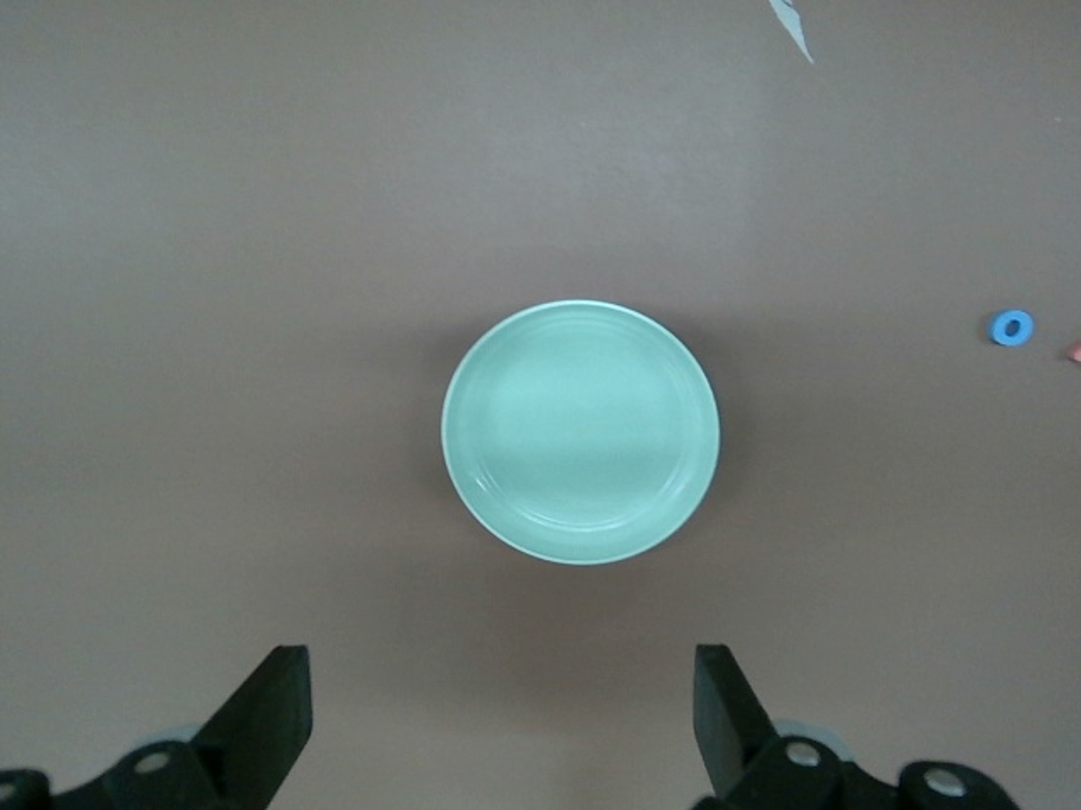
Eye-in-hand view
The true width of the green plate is 19.7 centimetres.
